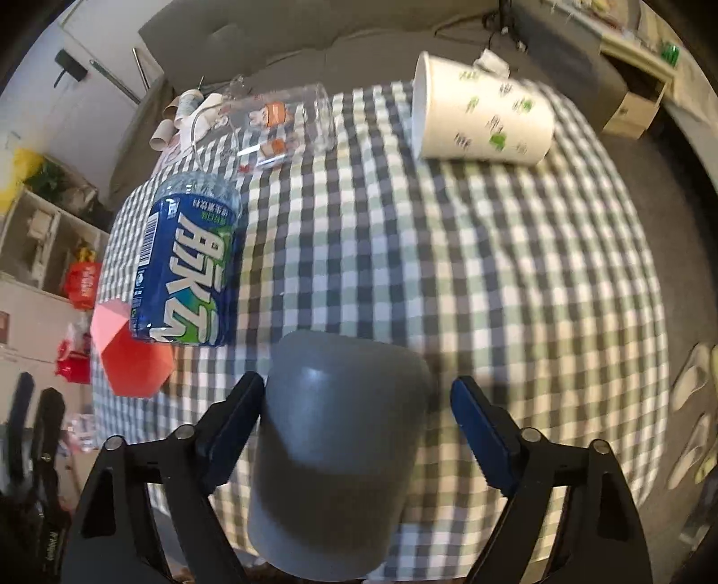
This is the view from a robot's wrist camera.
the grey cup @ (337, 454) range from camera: 8.4 centimeters
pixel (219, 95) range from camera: 58.4 centimeters
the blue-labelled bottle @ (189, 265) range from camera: 13.6 centimeters
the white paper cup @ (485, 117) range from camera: 11.3 centimeters
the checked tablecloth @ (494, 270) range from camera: 14.1 centimeters
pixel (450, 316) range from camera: 14.5 centimeters
